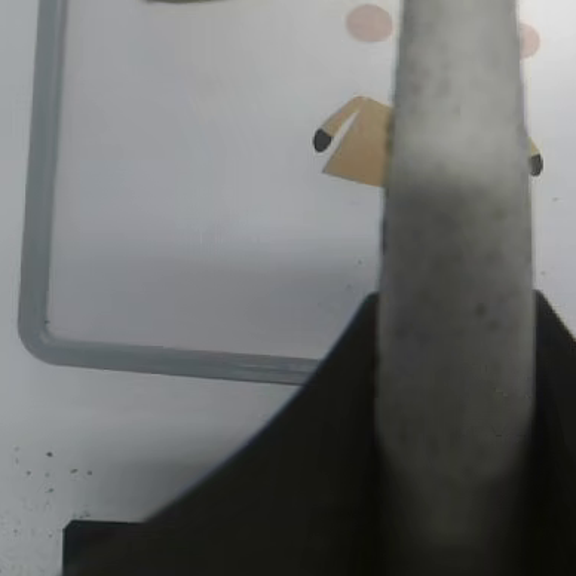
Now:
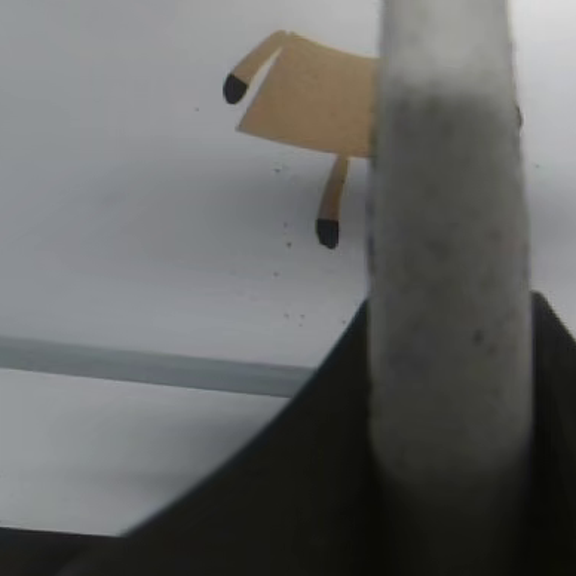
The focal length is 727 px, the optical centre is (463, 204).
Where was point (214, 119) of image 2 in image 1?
[303, 165]
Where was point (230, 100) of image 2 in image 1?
[318, 149]
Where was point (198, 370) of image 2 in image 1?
[277, 369]
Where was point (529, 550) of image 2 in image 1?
on the gripper
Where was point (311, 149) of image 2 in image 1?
[378, 187]
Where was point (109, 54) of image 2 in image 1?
[222, 113]
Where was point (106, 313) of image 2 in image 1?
[203, 322]
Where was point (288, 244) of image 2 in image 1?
[357, 263]
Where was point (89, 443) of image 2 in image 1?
[175, 437]
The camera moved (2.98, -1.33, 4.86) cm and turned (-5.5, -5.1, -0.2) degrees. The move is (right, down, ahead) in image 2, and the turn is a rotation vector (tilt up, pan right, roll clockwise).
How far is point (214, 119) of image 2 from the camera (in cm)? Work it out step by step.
Same point in image 1: (303, 165)
Lens distortion: small
Corrected for the turn = (303, 165) rotated by (5.5, 5.1, 0.2) degrees = (369, 95)
Shift in x = 369 - 214 = 155 px
Pixels from centre = 369 - 463 = -94 px
Depth = (focal length * move right - pixels from centre * move ahead) / shift = (727 * 2.98 - (-94) * 4.86) / 155 = (2166.46 - (-456.84)) / 155 = 2623.3 / 155 = 16.9 cm
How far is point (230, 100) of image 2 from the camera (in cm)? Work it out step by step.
Same point in image 1: (318, 149)
Lens distortion: small
Corrected for the turn = (318, 149) rotated by (5.5, 5.1, 0.2) degrees = (383, 79)
Shift in x = 383 - 230 = 153 px
Pixels from centre = 383 - 463 = -80 px
Depth = (focal length * move right - pixels from centre * move ahead) / shift = (727 * 2.98 - (-80) * 4.86) / 153 = (2166.46 - (-388.8)) / 153 = 2555.26 / 153 = 16.7 cm
